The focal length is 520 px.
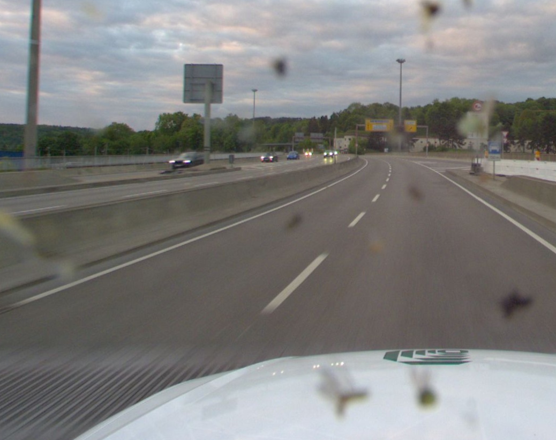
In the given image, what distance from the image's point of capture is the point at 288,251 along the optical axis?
28.9 ft

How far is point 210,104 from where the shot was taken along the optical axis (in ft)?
136

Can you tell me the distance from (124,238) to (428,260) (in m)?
5.71

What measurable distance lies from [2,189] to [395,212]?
15152 millimetres

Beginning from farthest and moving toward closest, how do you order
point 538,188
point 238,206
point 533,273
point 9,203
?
point 9,203
point 238,206
point 538,188
point 533,273

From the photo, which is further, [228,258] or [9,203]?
[9,203]

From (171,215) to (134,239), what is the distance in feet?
7.87

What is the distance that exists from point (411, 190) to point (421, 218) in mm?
9976

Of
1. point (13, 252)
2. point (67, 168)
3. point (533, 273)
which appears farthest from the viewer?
point (67, 168)

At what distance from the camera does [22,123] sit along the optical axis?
46.2 meters

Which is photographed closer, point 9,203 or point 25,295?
point 25,295

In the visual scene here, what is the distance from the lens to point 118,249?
9.64 metres

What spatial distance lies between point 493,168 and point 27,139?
35.6 meters

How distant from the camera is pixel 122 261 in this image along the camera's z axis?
29.5 ft

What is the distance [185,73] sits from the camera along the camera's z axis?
4229 cm

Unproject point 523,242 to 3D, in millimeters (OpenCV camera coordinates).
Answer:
(4165, 444, 8275)

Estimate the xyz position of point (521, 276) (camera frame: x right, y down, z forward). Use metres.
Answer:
(3.02, 0.73, 6.07)

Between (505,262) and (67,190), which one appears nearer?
(505,262)

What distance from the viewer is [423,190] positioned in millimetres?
21438

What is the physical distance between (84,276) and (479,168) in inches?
970

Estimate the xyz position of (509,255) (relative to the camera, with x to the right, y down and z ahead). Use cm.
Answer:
(342, 57, 725)

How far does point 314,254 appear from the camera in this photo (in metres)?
8.47

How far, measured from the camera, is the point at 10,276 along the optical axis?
7854mm
